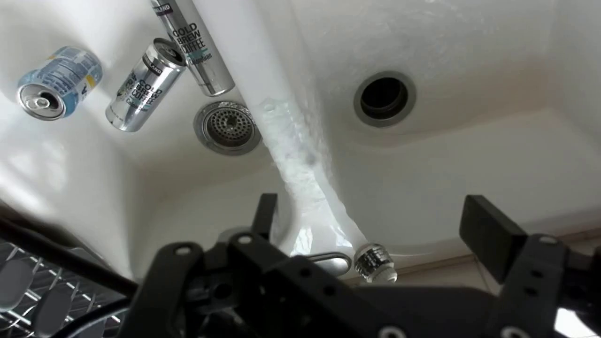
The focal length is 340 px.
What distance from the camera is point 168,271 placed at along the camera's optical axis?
98mm

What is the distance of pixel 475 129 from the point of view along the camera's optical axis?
25.77 inches

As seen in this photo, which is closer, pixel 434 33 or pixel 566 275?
pixel 566 275

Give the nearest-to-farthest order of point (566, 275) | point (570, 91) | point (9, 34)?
point (566, 275) < point (9, 34) < point (570, 91)

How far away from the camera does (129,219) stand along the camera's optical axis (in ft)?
1.968

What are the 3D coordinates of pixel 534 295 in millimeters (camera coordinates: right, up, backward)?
(56, -31, -84)

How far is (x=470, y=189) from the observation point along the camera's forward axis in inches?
22.25

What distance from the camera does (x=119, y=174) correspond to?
1.980 feet

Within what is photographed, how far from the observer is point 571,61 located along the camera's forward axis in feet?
1.773

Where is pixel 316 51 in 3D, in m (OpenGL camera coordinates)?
(0.023, 0.200, -0.579)

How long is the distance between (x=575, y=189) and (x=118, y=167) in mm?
731

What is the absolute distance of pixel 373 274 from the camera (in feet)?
1.025

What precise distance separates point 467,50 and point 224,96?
0.418 metres

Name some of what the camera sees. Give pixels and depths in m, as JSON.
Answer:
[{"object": "drain", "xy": [385, 98], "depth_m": 0.658}]

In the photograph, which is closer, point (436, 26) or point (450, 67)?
point (436, 26)

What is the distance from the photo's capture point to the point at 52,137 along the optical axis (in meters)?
0.496

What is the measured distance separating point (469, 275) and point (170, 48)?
548mm

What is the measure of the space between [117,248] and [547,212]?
652mm
